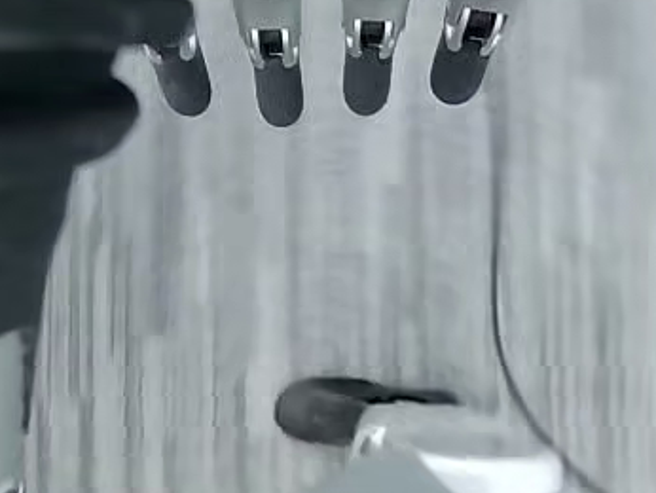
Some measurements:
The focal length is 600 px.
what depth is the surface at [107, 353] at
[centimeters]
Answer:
approx. 61.3 cm
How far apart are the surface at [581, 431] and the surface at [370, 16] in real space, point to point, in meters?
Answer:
approx. 0.573 m
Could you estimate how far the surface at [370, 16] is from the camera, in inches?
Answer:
approx. 6.2 in
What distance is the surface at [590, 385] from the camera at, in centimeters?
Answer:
approx. 62.4 cm
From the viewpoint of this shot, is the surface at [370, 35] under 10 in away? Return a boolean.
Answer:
true
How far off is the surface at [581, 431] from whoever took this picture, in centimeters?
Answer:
approx. 62.3 cm
